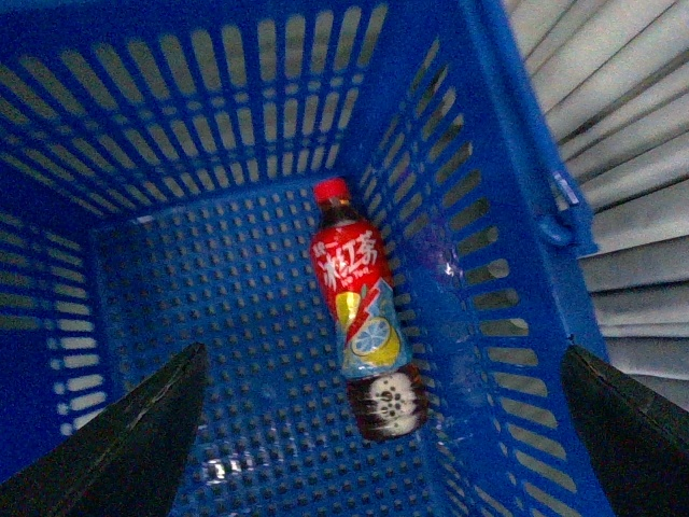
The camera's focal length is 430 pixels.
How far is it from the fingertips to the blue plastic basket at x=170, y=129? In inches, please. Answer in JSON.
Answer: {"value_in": 9.8}
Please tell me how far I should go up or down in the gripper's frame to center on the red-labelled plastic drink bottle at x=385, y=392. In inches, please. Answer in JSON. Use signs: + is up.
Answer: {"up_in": -7.4}
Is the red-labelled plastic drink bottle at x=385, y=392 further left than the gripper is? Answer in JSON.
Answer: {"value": false}
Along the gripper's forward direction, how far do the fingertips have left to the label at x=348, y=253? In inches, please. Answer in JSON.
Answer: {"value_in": 9.1}
